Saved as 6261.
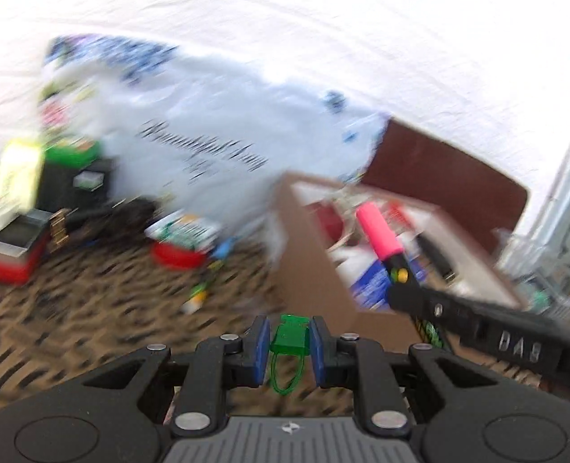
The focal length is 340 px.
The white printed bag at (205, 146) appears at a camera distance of 16in.
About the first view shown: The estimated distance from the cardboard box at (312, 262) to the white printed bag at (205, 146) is 8in.
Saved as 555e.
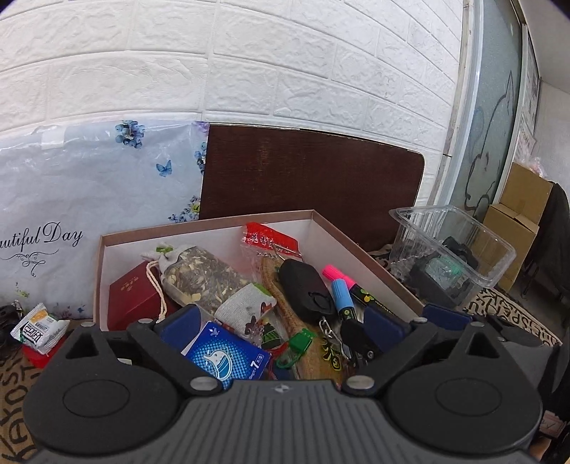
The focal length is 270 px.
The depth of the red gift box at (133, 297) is 9in.
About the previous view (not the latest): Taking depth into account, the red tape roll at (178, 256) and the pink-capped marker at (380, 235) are 11in apart.
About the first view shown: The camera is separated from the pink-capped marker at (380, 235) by 8in.
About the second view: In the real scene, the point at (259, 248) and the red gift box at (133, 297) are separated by 7in, point to point.
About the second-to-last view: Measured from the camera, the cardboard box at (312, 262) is 13in away.
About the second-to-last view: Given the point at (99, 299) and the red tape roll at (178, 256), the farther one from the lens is the red tape roll at (178, 256).
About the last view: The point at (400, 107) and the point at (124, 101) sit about 20in from each other.
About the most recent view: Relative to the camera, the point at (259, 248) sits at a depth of 13in.
